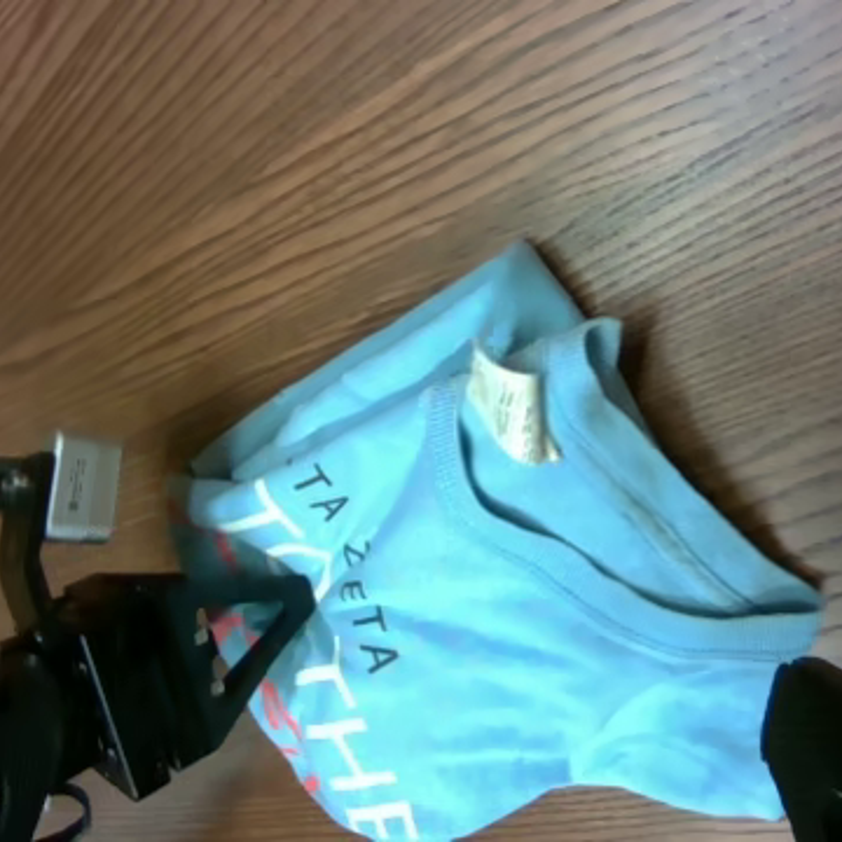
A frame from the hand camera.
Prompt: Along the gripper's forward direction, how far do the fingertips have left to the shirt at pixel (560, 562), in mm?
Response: Around 144 mm.

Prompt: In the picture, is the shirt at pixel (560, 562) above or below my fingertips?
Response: Above.

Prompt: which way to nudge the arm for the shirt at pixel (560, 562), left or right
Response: Right.

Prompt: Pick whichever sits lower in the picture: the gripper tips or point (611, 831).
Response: Point (611, 831).

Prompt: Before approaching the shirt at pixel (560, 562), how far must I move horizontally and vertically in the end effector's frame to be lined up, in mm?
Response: Right: 50 mm, down: 81 mm.

